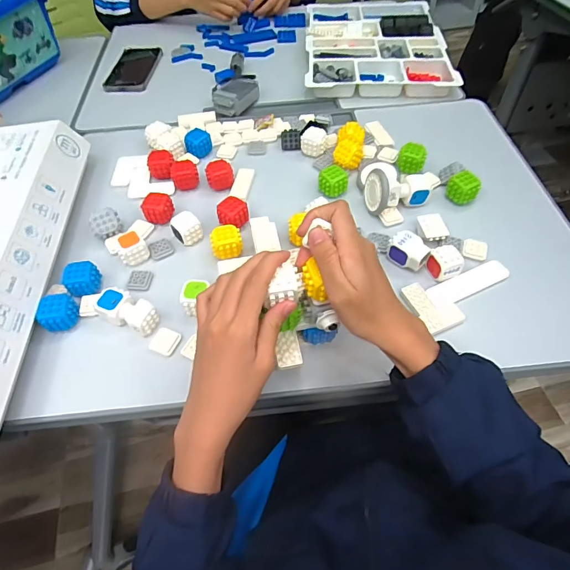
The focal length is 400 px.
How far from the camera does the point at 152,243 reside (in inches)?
20.58

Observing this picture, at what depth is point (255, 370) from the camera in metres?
0.323

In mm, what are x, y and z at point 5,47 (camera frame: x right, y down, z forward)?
(-508, -432, 733)

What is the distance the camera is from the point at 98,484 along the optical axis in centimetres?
81.3

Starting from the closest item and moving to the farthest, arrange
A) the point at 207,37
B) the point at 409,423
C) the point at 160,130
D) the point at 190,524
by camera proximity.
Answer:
1. the point at 190,524
2. the point at 409,423
3. the point at 160,130
4. the point at 207,37

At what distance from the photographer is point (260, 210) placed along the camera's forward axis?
1.863ft

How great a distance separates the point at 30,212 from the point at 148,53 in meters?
0.553

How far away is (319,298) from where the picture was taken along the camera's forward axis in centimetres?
35.4

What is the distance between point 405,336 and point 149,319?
270 mm

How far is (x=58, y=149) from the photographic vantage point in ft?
1.831

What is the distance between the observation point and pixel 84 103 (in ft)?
2.460

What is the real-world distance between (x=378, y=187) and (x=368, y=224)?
5.0 centimetres

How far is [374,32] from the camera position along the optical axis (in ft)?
2.738

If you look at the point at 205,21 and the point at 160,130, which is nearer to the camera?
the point at 160,130

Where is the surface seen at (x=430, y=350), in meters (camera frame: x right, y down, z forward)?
(0.123, 0.056, 0.343)

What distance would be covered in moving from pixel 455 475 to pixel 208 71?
2.641 feet

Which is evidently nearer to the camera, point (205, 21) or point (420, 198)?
point (420, 198)

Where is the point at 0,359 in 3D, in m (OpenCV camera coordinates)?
(-0.274, 0.072, 0.389)

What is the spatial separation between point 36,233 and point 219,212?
0.217 m

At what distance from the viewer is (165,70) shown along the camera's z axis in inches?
32.27

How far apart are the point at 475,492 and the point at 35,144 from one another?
655mm

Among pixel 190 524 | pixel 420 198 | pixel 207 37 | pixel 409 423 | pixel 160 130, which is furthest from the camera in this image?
pixel 207 37

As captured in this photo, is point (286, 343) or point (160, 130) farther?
point (160, 130)
